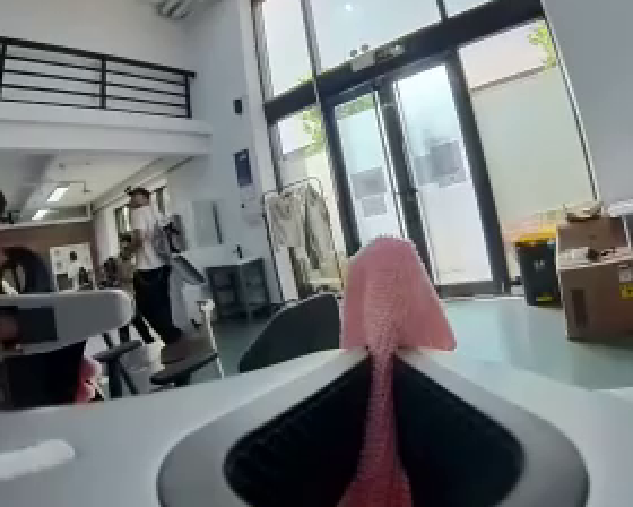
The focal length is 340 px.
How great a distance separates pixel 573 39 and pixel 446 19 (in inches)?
47.11

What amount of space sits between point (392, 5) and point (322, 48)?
0.981 m

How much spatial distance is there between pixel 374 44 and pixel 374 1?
504 millimetres

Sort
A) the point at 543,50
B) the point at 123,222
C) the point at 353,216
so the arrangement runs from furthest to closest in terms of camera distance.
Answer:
1. the point at 123,222
2. the point at 353,216
3. the point at 543,50

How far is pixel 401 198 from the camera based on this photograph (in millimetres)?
3255

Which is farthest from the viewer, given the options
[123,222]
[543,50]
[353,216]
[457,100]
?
[123,222]

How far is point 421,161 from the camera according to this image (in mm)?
3039

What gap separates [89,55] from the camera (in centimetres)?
353.7

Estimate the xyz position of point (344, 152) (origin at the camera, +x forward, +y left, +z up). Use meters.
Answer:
(3.591, -0.286, 1.079)

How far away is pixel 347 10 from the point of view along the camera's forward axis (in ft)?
10.442

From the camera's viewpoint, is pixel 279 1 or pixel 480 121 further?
pixel 279 1

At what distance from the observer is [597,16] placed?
1.574 m

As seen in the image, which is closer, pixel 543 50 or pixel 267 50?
pixel 543 50

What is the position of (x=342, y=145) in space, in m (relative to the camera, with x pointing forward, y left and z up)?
(3.596, -0.261, 1.158)

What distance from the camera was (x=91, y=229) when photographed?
21.702 feet

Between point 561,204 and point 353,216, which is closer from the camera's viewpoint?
point 561,204

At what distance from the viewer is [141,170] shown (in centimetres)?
560.4

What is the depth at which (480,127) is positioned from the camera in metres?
2.600

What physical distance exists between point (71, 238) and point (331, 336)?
22.965 feet

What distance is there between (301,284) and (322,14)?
125.83 inches

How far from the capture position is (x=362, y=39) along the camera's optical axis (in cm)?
314.3

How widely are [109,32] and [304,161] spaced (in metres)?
3.134

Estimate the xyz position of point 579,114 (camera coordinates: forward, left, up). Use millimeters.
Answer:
(1882, -1894, 957)
